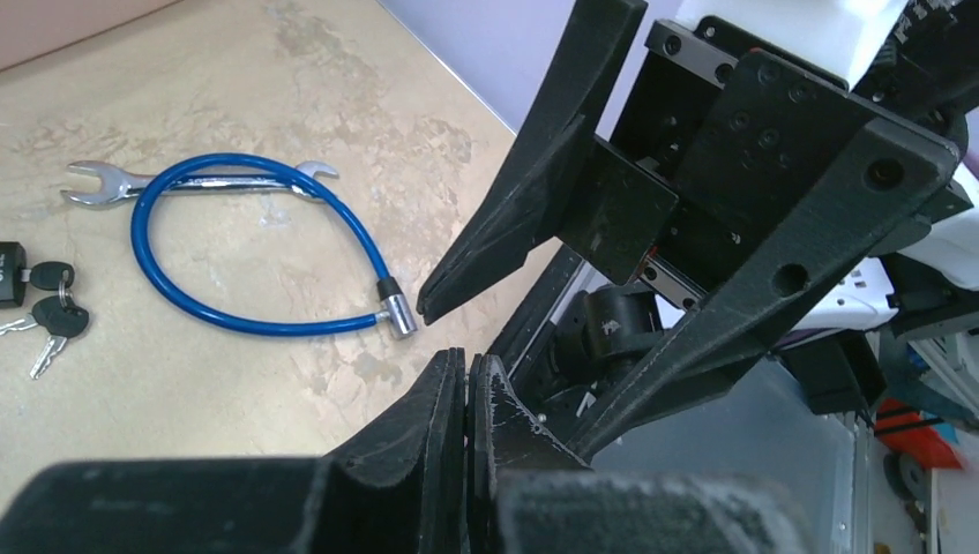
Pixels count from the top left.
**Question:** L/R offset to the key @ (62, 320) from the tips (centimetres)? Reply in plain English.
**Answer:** The horizontal offset in the image from the tool tip to the key @ (62, 320) is 30.3 centimetres to the left.

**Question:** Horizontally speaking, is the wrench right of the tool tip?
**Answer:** no

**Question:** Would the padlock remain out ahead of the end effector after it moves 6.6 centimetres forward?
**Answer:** yes

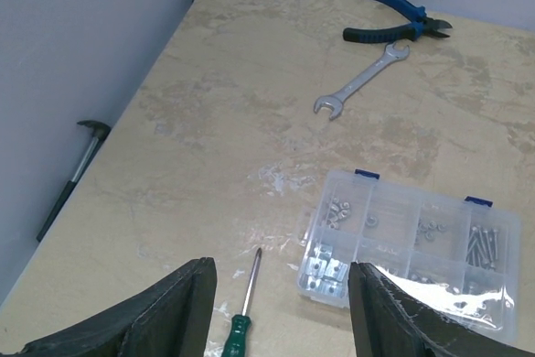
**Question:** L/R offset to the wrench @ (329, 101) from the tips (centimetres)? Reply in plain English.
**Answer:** The horizontal offset in the image from the tool tip to the wrench @ (329, 101) is 4.4 centimetres to the right.

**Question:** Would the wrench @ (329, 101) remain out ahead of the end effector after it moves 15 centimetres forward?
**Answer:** yes

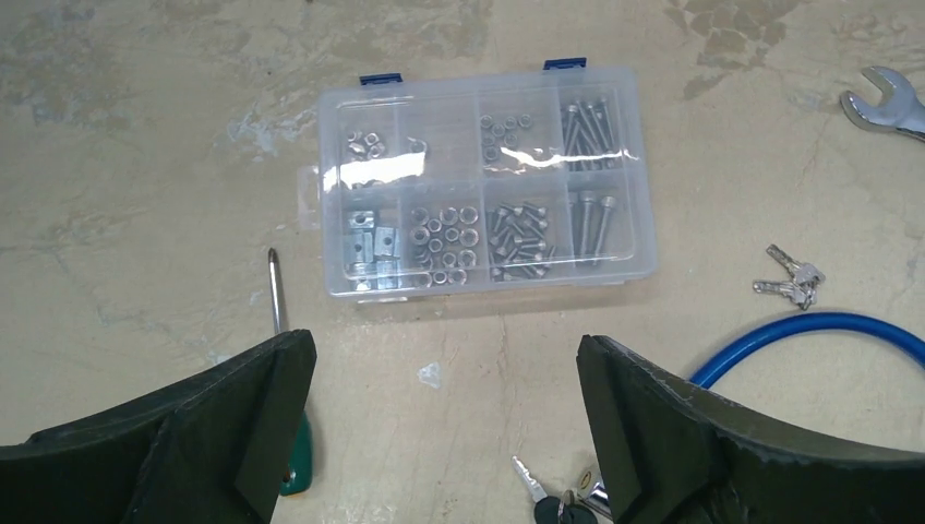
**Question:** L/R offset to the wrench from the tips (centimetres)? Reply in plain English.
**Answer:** The horizontal offset in the image from the tool tip to the wrench is 30.3 centimetres to the right.

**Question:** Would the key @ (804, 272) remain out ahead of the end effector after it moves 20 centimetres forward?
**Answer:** no

